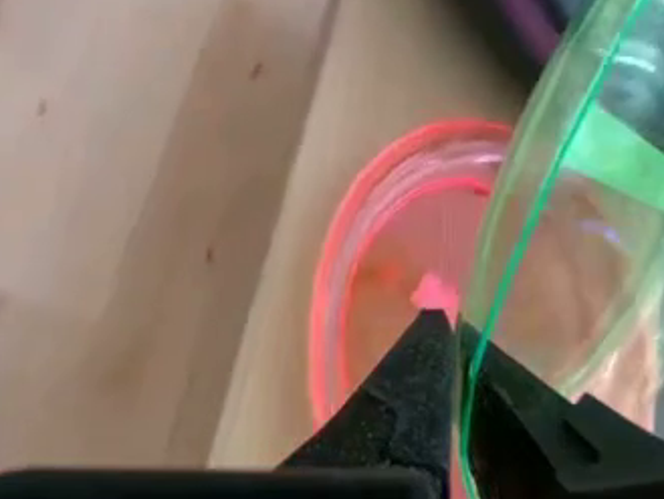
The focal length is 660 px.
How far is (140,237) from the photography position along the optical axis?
0.316m

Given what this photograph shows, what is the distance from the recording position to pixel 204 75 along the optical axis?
35.1 cm

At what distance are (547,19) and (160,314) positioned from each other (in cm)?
21.4

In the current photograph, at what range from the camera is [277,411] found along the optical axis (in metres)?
0.177

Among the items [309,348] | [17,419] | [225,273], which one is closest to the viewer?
[309,348]

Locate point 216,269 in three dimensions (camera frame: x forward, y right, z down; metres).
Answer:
(0.335, -0.057, 0.010)

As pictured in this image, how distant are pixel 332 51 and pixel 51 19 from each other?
0.558 feet

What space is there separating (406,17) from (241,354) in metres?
0.135

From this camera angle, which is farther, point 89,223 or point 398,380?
point 89,223

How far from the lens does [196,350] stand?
0.322m

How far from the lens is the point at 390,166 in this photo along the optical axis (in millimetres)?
201

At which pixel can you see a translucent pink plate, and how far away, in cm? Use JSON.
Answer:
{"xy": [388, 287], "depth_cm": 20.2}

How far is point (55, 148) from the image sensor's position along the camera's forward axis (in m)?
0.302

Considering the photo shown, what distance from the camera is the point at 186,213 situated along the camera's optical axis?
331 mm

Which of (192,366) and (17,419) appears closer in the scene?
(17,419)

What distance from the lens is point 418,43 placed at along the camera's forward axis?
234 mm

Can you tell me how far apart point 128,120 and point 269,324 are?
184mm

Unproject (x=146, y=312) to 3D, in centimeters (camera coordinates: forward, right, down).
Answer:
(31.1, -8.5, 2.9)
